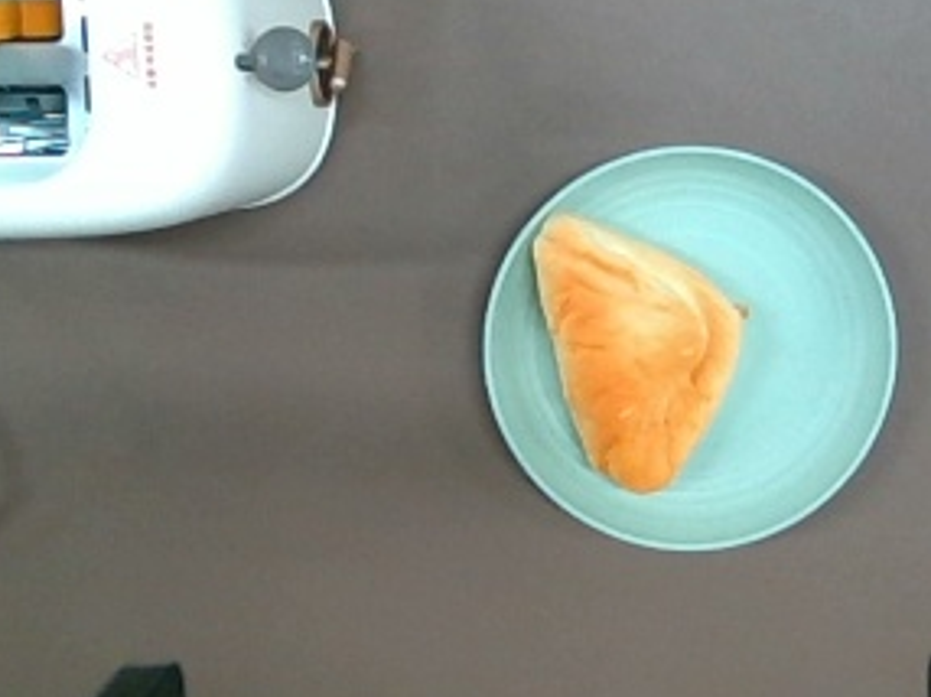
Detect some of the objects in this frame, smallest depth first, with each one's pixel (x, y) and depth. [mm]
- triangular bread pastry: [646, 346], 587 mm
- light green plate: [812, 395], 629 mm

